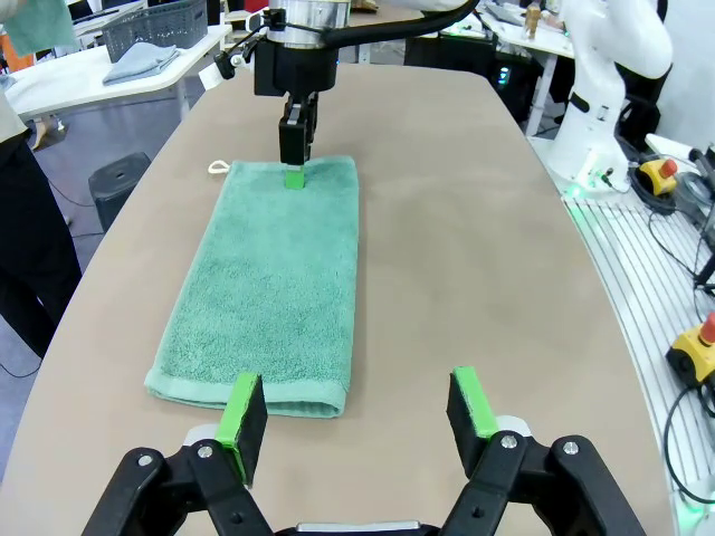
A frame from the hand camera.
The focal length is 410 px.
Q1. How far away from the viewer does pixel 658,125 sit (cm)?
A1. 251.3 cm or so.

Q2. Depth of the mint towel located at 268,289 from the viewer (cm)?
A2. The depth is 39.0 cm.

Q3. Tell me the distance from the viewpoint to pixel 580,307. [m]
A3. 0.386 m, roughly.

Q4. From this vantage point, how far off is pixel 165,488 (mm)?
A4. I'd estimate 90 mm.

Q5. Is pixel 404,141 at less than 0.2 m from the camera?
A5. No.

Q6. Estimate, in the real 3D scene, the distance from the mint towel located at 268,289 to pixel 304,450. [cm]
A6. approx 16.4 cm

